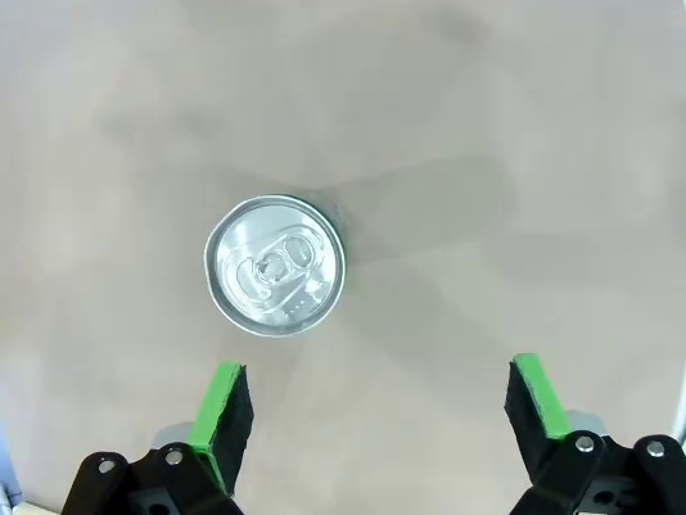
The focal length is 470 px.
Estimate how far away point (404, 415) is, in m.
0.305
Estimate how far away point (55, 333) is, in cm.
29.9
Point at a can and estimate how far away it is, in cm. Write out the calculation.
Pixel: (272, 256)
Endpoints: (274, 195), (274, 337)
Size in pixels = 337 - 195 = 142 px
Real size ~ 5.2 cm
Distance = focal length * real size / size in pixels = 470 * 5.2 / 142 = 17.2 cm
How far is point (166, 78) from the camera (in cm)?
28.5
